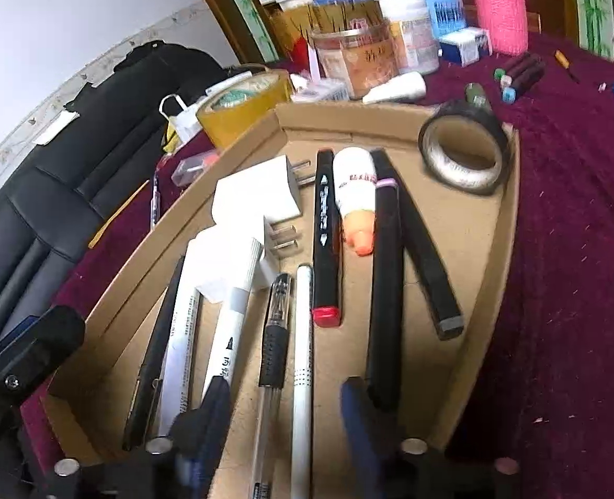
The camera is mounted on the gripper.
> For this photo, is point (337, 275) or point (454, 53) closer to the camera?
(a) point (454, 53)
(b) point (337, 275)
(b) point (337, 275)
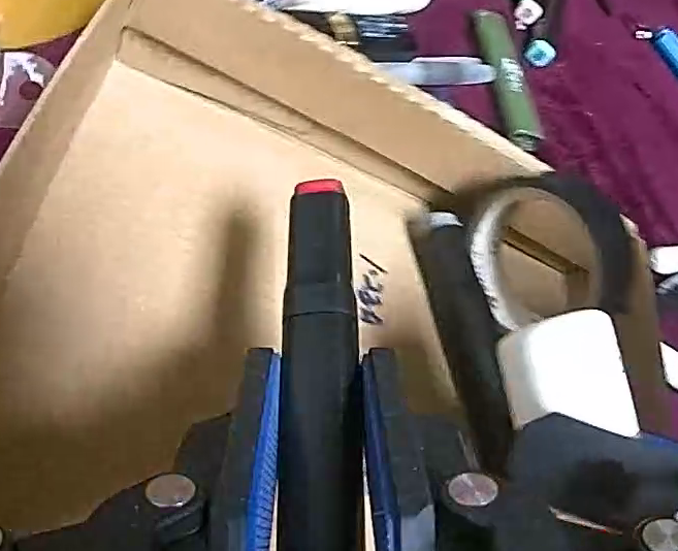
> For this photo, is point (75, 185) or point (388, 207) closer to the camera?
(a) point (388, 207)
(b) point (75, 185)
(b) point (75, 185)
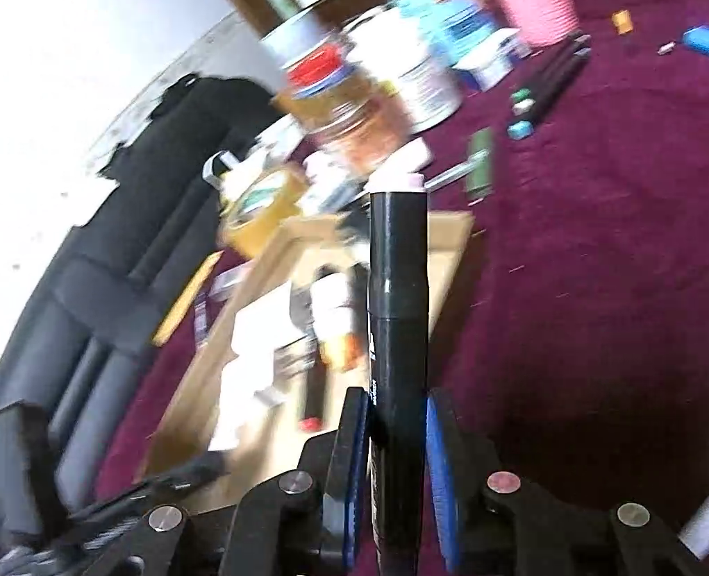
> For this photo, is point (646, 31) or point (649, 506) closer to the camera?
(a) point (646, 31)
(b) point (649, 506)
(b) point (649, 506)
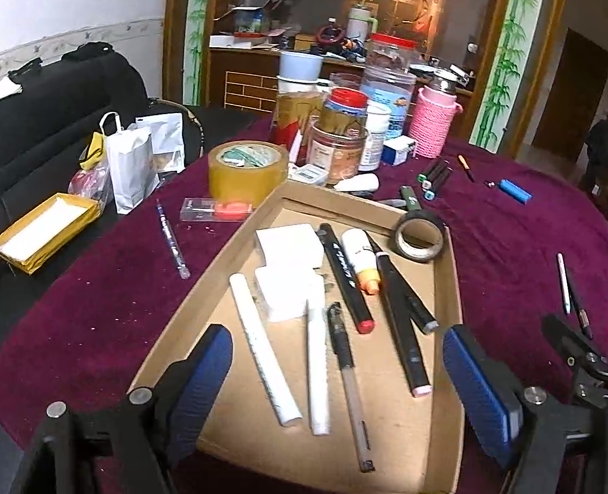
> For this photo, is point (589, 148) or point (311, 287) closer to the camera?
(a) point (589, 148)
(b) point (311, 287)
(b) point (311, 287)
